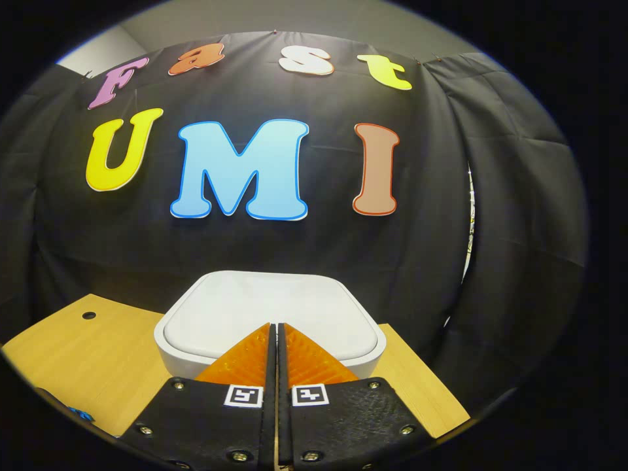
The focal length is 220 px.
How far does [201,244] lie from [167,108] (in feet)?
1.61

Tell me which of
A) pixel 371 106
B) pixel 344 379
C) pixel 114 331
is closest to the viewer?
pixel 344 379

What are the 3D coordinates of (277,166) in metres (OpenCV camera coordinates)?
(-0.081, -0.187, 0.465)

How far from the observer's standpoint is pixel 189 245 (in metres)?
0.47

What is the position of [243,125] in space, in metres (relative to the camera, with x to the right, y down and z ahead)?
(-0.167, -0.324, 0.443)

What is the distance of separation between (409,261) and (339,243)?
10.57 inches

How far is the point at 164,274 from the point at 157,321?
0.617ft

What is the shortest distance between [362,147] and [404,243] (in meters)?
0.35

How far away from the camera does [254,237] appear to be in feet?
1.62

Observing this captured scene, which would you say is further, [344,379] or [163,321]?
[163,321]

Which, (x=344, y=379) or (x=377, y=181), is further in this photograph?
(x=377, y=181)

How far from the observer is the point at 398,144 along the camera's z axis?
1.803ft

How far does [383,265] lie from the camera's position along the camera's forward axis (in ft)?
2.04

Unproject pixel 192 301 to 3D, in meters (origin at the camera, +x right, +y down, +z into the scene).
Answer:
(-0.127, 0.080, 0.183)

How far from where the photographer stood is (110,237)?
403 millimetres

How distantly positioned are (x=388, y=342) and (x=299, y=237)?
46.6 cm

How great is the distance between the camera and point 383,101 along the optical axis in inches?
20.45

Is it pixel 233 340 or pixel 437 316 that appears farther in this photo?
pixel 437 316

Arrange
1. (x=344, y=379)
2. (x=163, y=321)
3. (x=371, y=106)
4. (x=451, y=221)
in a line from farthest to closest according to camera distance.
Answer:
(x=451, y=221) → (x=371, y=106) → (x=163, y=321) → (x=344, y=379)

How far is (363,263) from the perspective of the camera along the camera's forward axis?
0.60 m

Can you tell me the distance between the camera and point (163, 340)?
0.11 metres

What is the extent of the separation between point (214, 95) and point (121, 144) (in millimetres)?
328

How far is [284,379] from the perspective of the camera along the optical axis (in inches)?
2.95
